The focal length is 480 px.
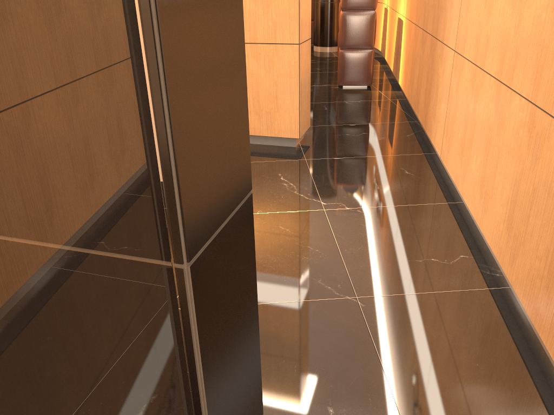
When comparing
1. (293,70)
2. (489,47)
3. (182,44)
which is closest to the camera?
(182,44)

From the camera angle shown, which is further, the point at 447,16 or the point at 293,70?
the point at 293,70

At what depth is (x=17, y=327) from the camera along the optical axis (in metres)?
0.50

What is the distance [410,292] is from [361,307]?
0.29m

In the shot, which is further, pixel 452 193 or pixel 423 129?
pixel 423 129

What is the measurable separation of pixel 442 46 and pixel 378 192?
4.53 ft

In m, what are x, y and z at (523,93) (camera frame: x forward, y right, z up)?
(2.22, 1.14, 0.53)

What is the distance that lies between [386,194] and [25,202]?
320 cm

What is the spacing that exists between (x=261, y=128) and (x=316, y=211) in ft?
4.80

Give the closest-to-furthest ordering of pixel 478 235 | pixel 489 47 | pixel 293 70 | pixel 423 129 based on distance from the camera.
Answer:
1. pixel 489 47
2. pixel 478 235
3. pixel 293 70
4. pixel 423 129

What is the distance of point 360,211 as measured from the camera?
3275 millimetres

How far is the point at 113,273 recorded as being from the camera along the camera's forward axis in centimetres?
72

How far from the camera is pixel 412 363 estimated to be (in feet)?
6.55

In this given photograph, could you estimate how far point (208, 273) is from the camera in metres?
1.10

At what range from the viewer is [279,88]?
14.0ft

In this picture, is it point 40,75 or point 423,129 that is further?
point 423,129

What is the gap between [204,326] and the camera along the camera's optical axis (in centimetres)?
112

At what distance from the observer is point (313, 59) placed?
9.05 meters

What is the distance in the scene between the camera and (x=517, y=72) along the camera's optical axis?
2.30 m

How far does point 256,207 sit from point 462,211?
1.40 meters

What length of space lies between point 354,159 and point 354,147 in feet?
1.10

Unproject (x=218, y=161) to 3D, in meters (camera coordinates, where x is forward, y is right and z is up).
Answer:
(1.09, -0.13, 0.10)

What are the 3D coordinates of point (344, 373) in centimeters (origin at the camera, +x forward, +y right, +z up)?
(196, 28, -68)
